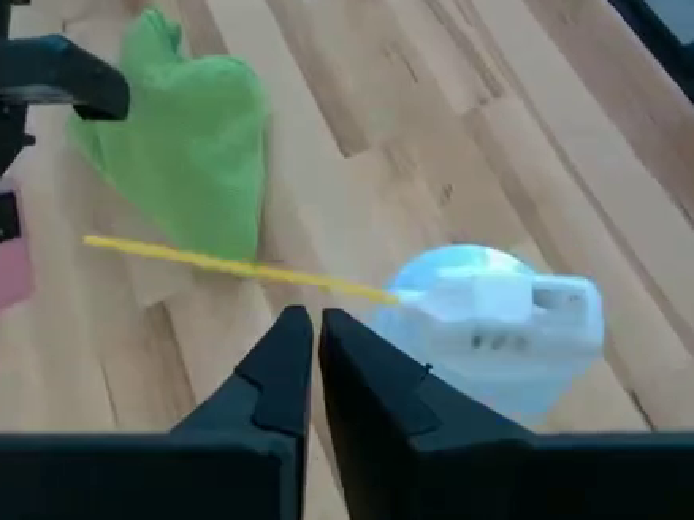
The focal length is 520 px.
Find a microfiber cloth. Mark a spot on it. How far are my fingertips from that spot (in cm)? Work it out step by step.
Where the fingertips would meet: pixel (319, 336), depth: about 11.0 cm
Microfiber cloth: pixel (178, 156), depth: about 34.3 cm
Ahead = object depth - fingertip depth = 34.3 - 11.0 = 23.3 cm
Right of the fingertips: about -7.3 cm
Down from the fingertips: about -7.9 cm
Total distance = sqrt(ahead^2 + right^2 + down^2) = sqrt(23.3^2 + (-7.3)^2 + (-7.9)^2) = 25.7 cm
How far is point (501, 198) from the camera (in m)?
0.345
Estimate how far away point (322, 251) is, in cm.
35.8
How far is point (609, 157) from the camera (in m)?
0.340
